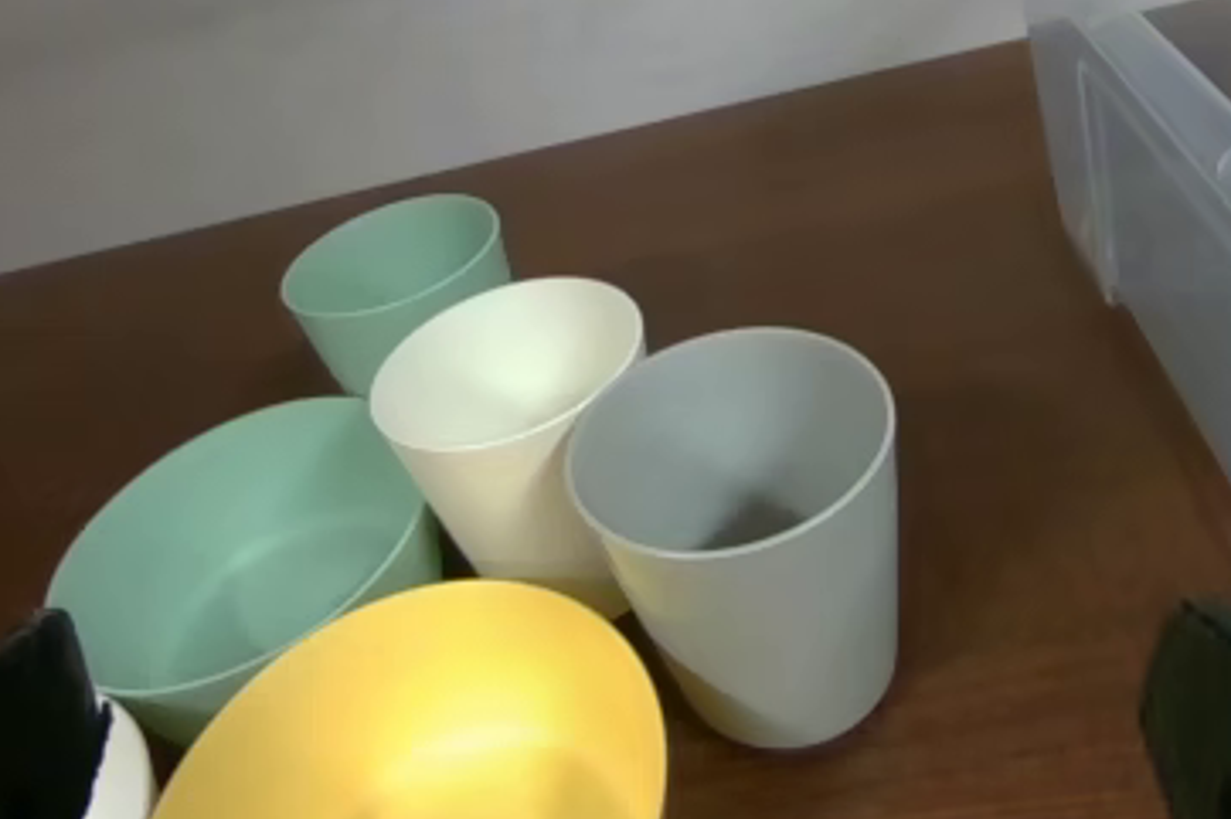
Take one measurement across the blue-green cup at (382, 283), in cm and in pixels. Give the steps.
Actual size: about 7.7 cm
Edges: (311, 341), (483, 203)
Size in pixels = sqrt((483 - 311)^2 + (341 - 203)^2) = 221 px
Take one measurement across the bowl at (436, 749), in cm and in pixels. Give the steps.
Actual size: about 10.8 cm
Edges: (209, 732), (661, 732)
Size in pixels = 661 - 209 = 452 px
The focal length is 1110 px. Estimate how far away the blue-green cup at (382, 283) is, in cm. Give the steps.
Depth = focal length * actual size / size in pixels = 1110 * 7.7 / 221 = 38.7 cm
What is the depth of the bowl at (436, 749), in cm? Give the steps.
Depth = focal length * actual size / size in pixels = 1110 * 10.8 / 452 = 26.5 cm
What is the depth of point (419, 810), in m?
0.282
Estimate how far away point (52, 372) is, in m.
0.560
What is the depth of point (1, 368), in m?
0.580
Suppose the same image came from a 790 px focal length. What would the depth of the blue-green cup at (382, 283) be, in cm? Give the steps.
Depth = focal length * actual size / size in pixels = 790 * 7.7 / 221 = 27.5 cm
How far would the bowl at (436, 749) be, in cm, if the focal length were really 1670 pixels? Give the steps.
Depth = focal length * actual size / size in pixels = 1670 * 10.8 / 452 = 39.9 cm
